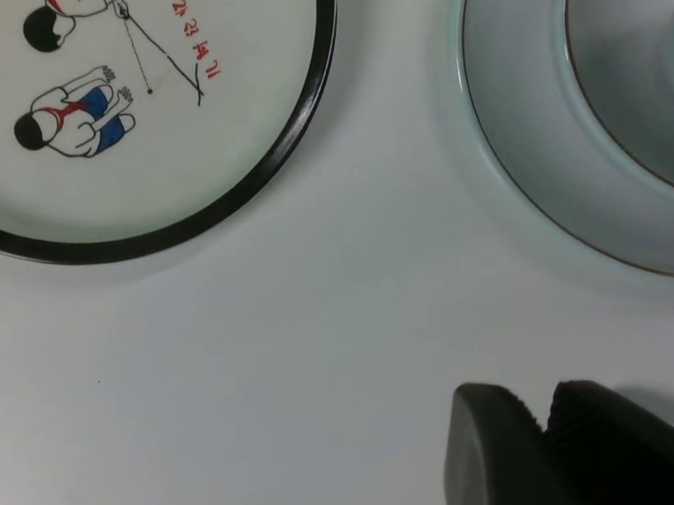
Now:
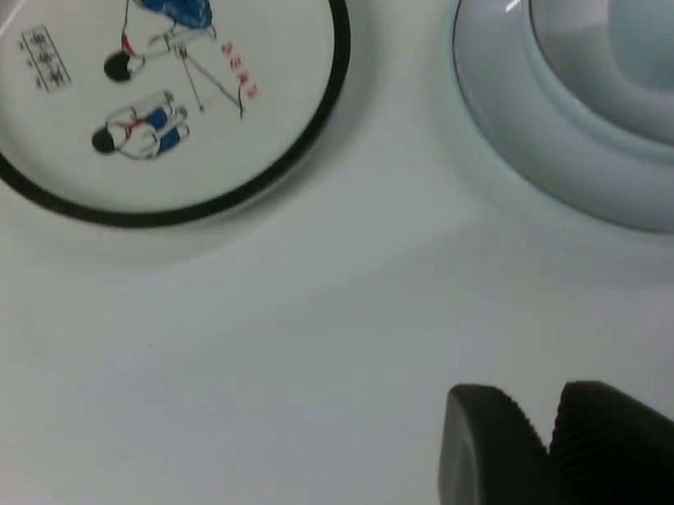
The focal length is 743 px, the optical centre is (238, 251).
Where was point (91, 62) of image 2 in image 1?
[7, 22]
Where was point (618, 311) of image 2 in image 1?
[610, 352]
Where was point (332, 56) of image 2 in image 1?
[314, 33]
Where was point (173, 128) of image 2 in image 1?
[115, 117]
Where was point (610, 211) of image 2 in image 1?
[620, 244]
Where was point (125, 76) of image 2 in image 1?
[52, 43]
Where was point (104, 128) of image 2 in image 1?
[28, 115]
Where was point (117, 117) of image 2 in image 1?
[44, 100]
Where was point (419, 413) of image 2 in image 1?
[391, 464]
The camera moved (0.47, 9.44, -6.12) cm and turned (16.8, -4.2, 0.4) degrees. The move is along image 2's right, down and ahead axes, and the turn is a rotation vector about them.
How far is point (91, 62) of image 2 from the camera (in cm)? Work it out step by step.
In image 1: (7, 22)
Lens distortion: small
Without the rotation = (7, 22) rotated by (-16.8, 4.2, -0.4) degrees = (74, 250)
Parallax in y = 250 - 62 = 188 px
Pixels from centre = 250 - 251 = -1 px
Depth = (focal length · move down - pixels from centre · move ahead) / parallax = (743 · 9.44 - (-1) · (-6.12)) / 188 = (7013.92 - 6.12) / 188 = 7007.8 / 188 = 37.3 cm
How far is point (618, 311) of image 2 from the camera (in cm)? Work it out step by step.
In image 1: (610, 352)
Lens distortion: small
Without the rotation = (610, 352) rotated by (-16.8, 4.2, -0.4) degrees = (721, 597)
Parallax in y = 597 - 311 = 286 px
Pixels from centre = 597 - 251 = 346 px
Depth = (focal length · move down - pixels from centre · move ahead) / parallax = (743 · 9.44 - 346 · (-6.12)) / 286 = (7013.92 - (-2117.52)) / 286 = 9131.44 / 286 = 31.9 cm
